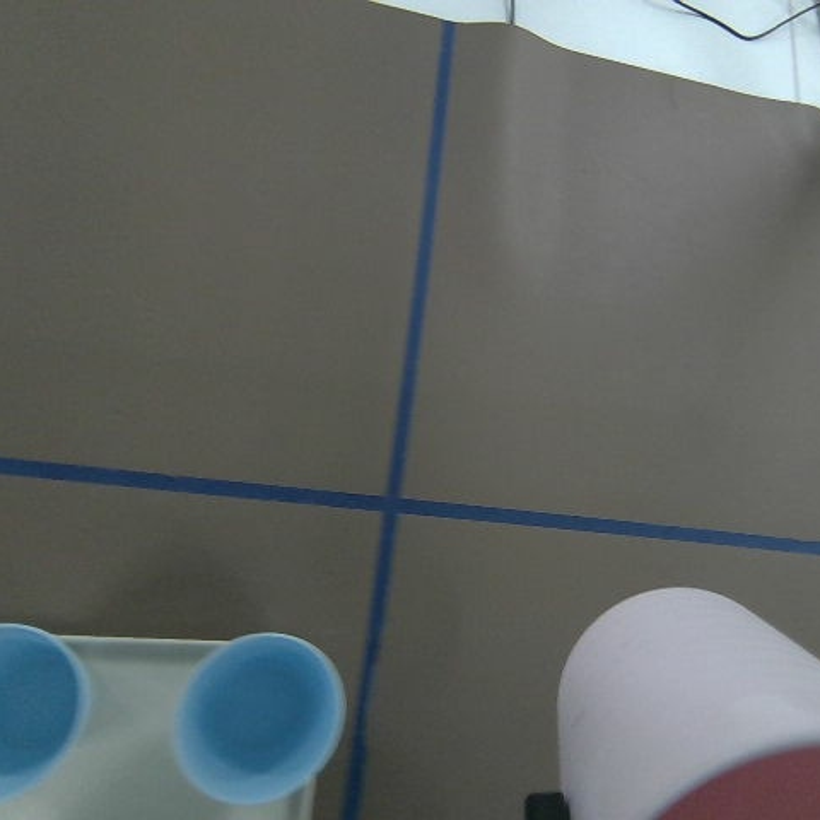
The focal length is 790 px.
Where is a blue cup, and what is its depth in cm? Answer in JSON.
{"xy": [260, 726], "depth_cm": 44.0}
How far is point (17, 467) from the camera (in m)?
0.451
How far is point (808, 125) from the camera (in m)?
0.713
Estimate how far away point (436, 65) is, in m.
0.618
